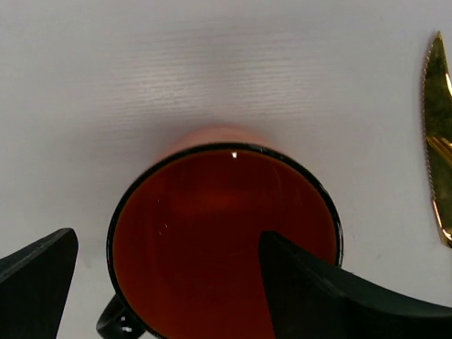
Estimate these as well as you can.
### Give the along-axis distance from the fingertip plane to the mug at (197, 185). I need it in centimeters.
5 cm in the pointing direction.

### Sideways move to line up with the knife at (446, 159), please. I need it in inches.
Probably 6 in right.

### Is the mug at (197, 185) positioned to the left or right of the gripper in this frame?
My answer: right.

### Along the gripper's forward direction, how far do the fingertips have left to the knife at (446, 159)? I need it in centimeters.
Around 6 cm to go.

